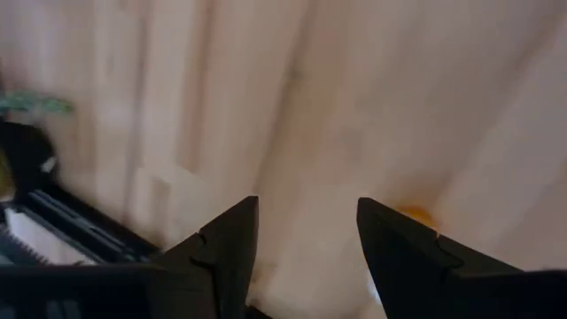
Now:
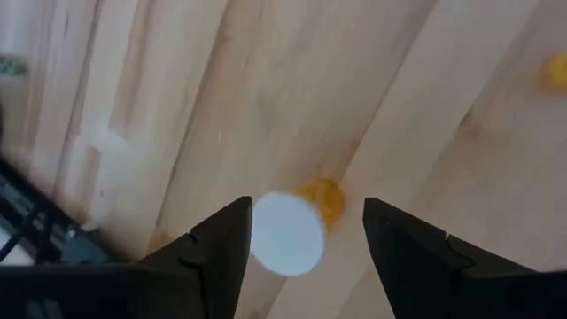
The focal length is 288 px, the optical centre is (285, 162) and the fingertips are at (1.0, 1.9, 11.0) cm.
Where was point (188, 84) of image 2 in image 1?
[258, 120]
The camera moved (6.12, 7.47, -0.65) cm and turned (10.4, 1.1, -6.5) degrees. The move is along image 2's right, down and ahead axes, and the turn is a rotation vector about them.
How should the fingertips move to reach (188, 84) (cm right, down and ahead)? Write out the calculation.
In image 1: (258, 120)
Lens distortion: small
Without the rotation = (258, 120) rotated by (-10.4, -1.1, 6.5) degrees = (255, 169)
Shift in y = 169 - 84 = 85 px
Pixels from centre = 169 - 162 = 7 px
Depth = (focal length · move down - pixels from centre · move ahead) / shift = (288 · 7.47 - 7 · (-0.65)) / 85 = (2151.36 - (-4.55)) / 85 = 2155.91 / 85 = 25.4 cm
Right of the camera = (x - centre x) · depth / focal length = (188 - 285) · 25.4 / 288 = -8.6 cm
Down from the camera = (y - centre y) · depth / focal length = (84 - 162) · 25.4 / 288 = -6.9 cm
From the fingertips = (right, down, depth) - fingertips = (-8.6, -6.9, 25.4) - (1.0, 1.9, 11.0) = (-9.6, -8.8, 14.4) cm
Is that point where the fingertips would close? no
